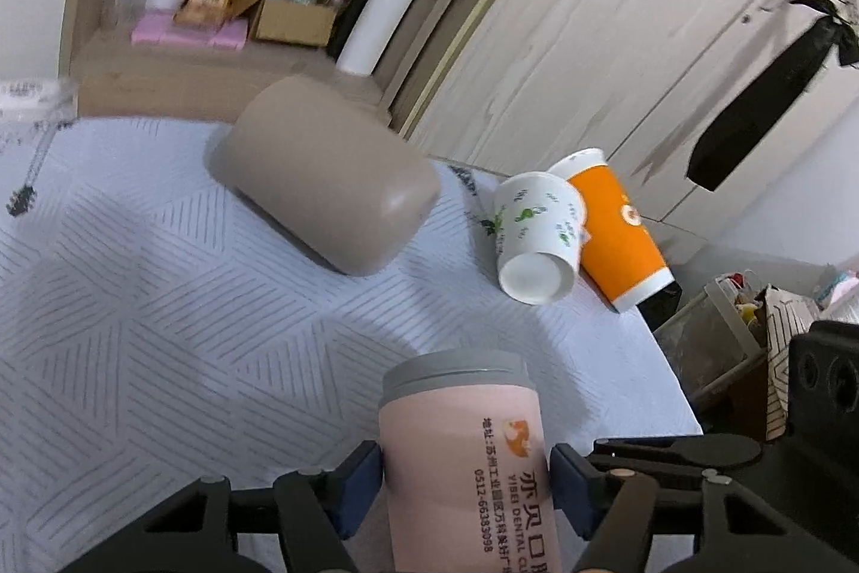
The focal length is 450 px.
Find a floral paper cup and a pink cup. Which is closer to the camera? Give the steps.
Floral paper cup: pixel (538, 239), depth ~ 28.1 cm
Pink cup: pixel (463, 457), depth ~ 13.1 cm
Depths: 13.1 < 28.1
Answer: pink cup
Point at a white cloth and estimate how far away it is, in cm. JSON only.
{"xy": [128, 314], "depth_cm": 16.2}
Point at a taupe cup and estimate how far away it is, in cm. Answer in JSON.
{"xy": [325, 176], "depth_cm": 19.8}
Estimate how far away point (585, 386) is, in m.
0.301
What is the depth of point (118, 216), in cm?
18.0
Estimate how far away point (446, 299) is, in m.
0.277
